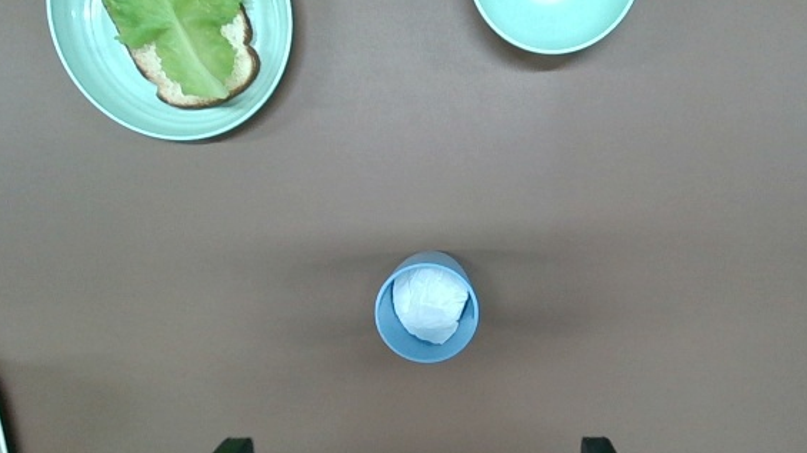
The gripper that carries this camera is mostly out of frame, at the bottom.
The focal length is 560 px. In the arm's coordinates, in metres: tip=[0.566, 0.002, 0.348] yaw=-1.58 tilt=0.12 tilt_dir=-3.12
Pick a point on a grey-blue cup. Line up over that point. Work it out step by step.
Grey-blue cup: at (427, 307)
Going straight down, the gripper lands at: (441, 226)
Gap right in the image ≈ -0.011 m
Gap up in the image ≈ -0.058 m
Image right, in the arm's axes = (cos(yaw), sin(yaw)) = (cos(-1.58), sin(-1.58)) = (-0.009, -1.000)
Image up, in the arm's axes = (-sin(yaw), cos(yaw)) = (1.000, -0.009)
Move = gap right × image right + gap up × image up = -0.011 × (-0.009, -1.000) + (-0.058) × (1.000, -0.009) = (-0.058, 0.012) m
New position = tip + move = (0.566, 0.002) + (-0.058, 0.012) = (0.508, 0.014) m
Distance to move = √((-0.058)² + 0.012²) = 0.059 m
Lined up already (within 0.02 m)? 0.059 ≥ 0.02, so no
